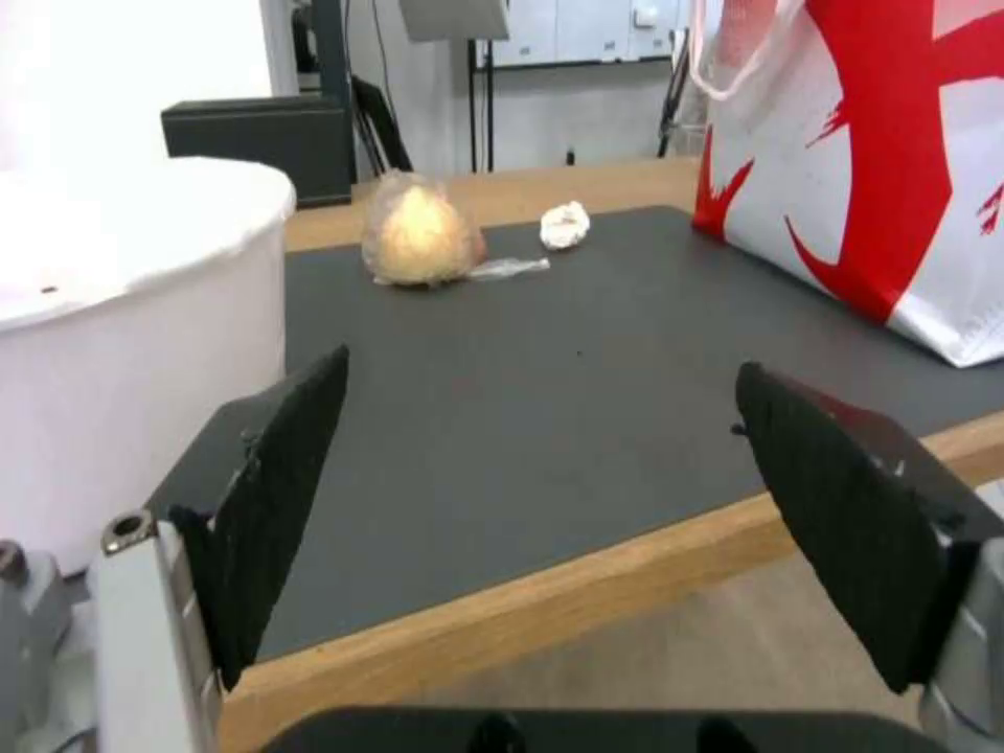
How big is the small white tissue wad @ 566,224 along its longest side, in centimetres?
Maybe 5.2 centimetres.

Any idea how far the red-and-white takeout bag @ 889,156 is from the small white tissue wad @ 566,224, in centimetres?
About 26.1 centimetres.

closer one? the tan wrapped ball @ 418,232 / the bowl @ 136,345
The bowl is the nearer one.

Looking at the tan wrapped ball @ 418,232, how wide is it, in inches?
Maybe 3.9 inches.

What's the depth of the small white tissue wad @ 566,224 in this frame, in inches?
Depth: 20.0 inches.

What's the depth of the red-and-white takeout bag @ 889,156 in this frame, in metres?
Roughly 0.319 metres from the viewpoint.

